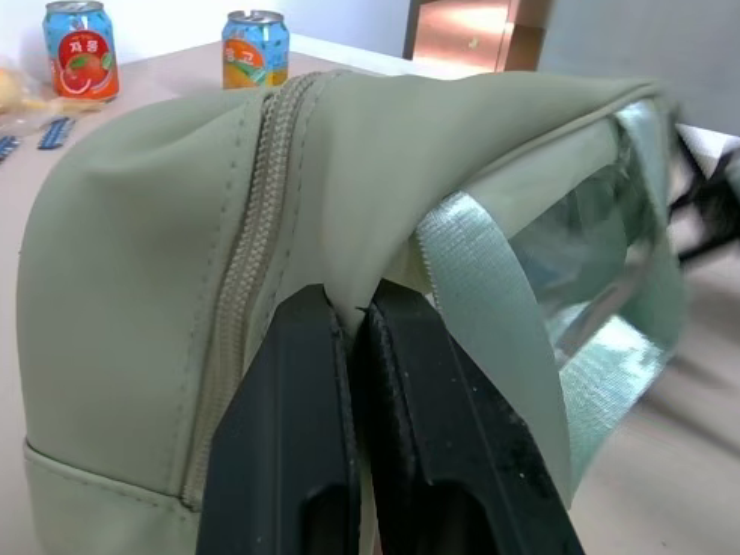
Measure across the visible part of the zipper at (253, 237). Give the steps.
Actual size: about 9.0 cm
Endpoints: (185, 503), (295, 78)
Size in the image = sqrt((295 - 185)^2 + (503 - 78)^2) = 439 px
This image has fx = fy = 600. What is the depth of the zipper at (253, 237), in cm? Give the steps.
Distance from the camera = focal length * actual size / size in the image = 600 * 9.0 / 439 = 12.3 cm
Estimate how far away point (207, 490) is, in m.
0.061
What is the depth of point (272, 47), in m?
0.559
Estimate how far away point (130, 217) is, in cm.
12.0
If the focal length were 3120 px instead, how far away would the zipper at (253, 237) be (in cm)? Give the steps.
Distance from the camera = focal length * actual size / size in the image = 3120 * 9.0 / 439 = 64.0 cm
